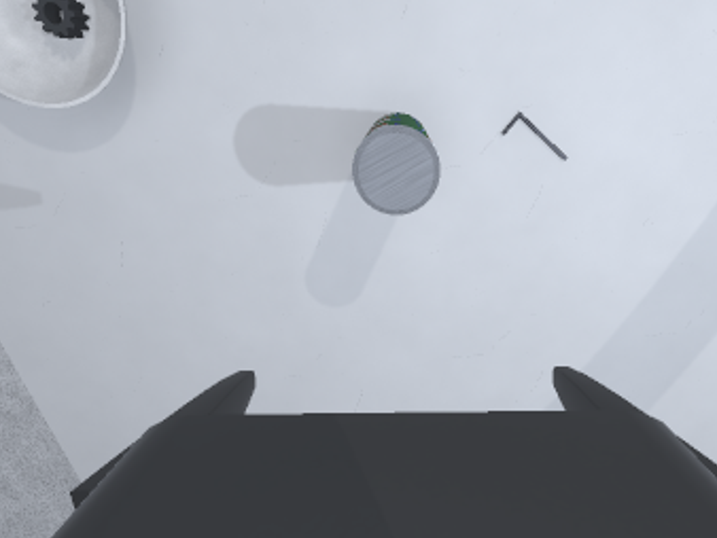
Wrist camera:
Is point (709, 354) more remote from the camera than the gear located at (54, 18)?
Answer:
yes
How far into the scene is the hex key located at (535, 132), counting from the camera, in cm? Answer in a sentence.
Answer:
The distance between the lens and the hex key located at (535, 132) is 38.6 cm.
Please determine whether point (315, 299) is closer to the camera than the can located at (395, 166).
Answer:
no
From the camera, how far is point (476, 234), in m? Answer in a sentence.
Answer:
The estimated depth of point (476, 234) from the camera is 0.424 m.
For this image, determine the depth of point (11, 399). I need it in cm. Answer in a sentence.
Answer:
The camera is separated from point (11, 399) by 131.9 cm.
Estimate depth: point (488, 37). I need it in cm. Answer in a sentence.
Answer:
Relative to the camera, point (488, 37) sits at a depth of 36.7 cm.
